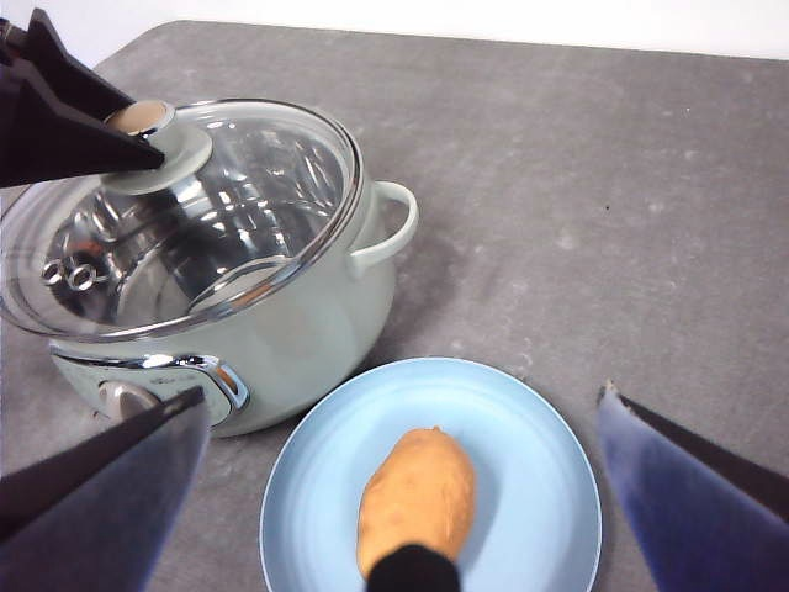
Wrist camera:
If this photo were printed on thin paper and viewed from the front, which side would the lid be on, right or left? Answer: left
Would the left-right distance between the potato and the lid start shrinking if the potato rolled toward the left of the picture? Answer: yes
